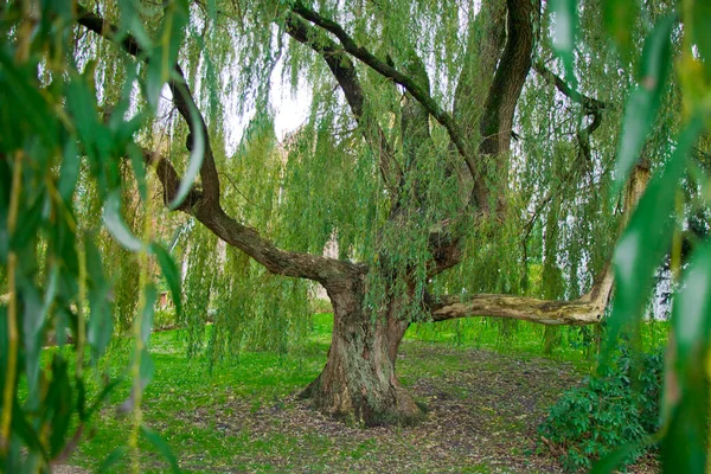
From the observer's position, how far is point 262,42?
4.24m

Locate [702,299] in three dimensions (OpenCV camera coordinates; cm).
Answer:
(23, 4, 45)

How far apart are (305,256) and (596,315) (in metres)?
2.15

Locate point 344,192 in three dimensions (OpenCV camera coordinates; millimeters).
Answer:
(-87, -342, 5285)

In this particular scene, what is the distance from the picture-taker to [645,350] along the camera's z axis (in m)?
6.35

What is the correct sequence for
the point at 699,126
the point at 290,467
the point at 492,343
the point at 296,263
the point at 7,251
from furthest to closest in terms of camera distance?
the point at 492,343, the point at 296,263, the point at 290,467, the point at 7,251, the point at 699,126

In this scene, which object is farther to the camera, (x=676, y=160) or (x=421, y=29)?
(x=421, y=29)

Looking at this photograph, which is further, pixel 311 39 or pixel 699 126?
pixel 311 39

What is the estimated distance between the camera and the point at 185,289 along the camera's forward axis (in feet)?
18.4

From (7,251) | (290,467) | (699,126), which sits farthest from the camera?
(290,467)

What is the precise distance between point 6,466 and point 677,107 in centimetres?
434

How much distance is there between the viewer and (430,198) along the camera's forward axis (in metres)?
4.54

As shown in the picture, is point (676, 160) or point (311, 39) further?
point (311, 39)

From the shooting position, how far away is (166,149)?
470 cm

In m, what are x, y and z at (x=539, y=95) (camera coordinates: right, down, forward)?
(1.27, -0.97, 4.72)

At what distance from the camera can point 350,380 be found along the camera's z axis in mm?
5488

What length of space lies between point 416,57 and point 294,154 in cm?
128

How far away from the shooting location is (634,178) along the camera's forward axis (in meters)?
4.26

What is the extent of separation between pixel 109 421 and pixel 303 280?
1.90 m

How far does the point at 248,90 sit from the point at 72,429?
97.9 inches

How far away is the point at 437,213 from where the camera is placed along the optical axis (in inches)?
181

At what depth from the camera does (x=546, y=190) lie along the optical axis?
540 centimetres

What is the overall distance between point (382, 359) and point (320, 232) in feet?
3.76
